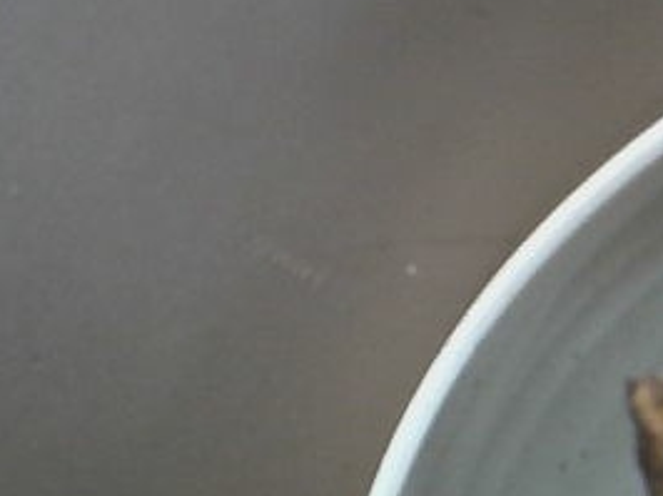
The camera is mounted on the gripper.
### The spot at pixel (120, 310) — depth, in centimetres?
approximately 14.7 cm

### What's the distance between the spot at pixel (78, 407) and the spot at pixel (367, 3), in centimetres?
approximately 6.3 cm

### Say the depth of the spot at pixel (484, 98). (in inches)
approximately 5.9 in

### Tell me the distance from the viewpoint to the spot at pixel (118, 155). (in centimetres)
approximately 14.3 cm

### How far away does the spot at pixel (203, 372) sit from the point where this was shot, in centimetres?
approximately 15.0 cm

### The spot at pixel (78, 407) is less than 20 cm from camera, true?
yep

